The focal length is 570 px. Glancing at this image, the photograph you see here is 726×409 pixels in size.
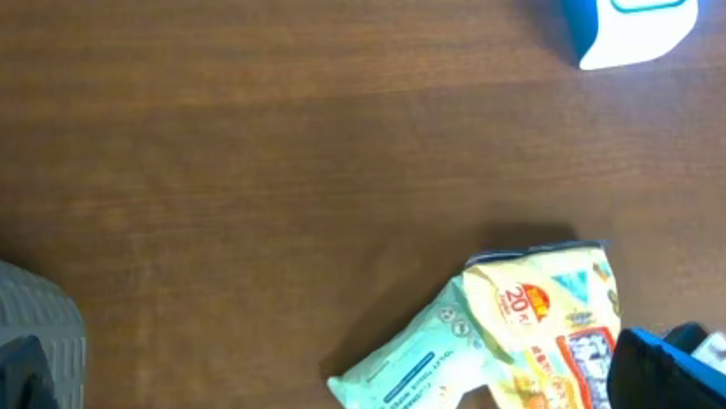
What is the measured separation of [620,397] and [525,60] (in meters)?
0.46

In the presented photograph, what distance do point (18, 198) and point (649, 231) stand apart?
0.53m

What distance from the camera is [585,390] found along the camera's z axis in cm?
41.5

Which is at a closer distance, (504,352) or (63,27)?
(504,352)

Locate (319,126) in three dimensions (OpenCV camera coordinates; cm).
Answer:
(-3.8, -6.7, 48.0)

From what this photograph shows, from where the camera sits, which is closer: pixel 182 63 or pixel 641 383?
pixel 641 383

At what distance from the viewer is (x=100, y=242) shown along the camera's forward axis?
0.45 meters

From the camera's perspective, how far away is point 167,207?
45.5 cm

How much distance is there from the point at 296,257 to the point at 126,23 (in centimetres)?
25.1

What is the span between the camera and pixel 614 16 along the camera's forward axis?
0.45 meters

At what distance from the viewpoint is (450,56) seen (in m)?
0.50

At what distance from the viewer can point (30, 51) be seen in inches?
18.15

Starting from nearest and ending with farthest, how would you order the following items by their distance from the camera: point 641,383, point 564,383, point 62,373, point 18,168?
point 641,383 < point 62,373 < point 564,383 < point 18,168

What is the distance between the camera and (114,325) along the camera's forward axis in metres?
0.44

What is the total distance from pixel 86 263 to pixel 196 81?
0.567ft

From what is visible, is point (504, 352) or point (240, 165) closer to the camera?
point (504, 352)

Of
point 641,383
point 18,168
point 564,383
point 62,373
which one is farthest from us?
point 18,168

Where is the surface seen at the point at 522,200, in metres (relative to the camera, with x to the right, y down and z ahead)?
(0.134, -0.004, 0.491)

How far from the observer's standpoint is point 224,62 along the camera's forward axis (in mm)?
479

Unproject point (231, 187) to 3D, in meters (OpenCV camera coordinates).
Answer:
(-0.109, -0.014, 0.464)

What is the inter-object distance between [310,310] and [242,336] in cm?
5.7

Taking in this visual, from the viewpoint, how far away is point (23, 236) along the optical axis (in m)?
0.44

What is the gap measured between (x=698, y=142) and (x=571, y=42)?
0.473ft
